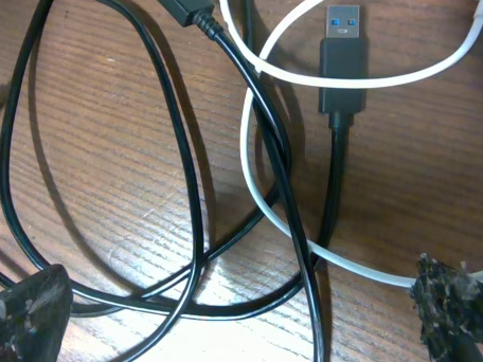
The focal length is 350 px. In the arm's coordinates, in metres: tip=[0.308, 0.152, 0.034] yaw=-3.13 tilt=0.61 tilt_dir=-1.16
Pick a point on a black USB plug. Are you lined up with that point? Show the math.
Black USB plug: pixel (343, 46)
Spot straight below the gripper: (265, 278)
Error right in the picture: about 0.033 m
Error up in the picture: about 0.087 m
Picture right, in the arm's axes = (cos(yaw), sin(yaw)) = (cos(-3.13), sin(-3.13)) = (-1.000, -0.012)
Picture up, in the arm's axes = (-sin(yaw), cos(yaw)) = (0.012, -1.000)
Move = error right * picture right + error up * picture up = 0.033 * (-1.000, -0.012) + 0.087 * (0.012, -1.000) = (-0.032, -0.087) m
Goal = tip + move = (0.308, 0.152) + (-0.032, -0.087) = (0.276, 0.065) m
Distance to move = sqrt((-0.032)^2 + (-0.087)^2) = 0.093 m
Lined up (within 0.02 m)? 0.093 >= 0.02, so no
